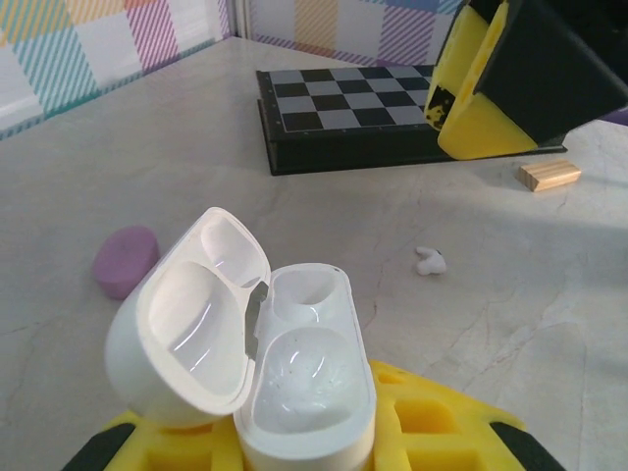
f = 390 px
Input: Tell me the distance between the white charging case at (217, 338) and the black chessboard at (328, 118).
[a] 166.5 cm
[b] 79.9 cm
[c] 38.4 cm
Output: [c]
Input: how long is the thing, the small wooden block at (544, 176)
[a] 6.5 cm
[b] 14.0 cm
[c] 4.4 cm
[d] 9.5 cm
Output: [a]
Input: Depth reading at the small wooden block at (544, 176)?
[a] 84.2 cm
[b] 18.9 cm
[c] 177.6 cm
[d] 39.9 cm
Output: [d]
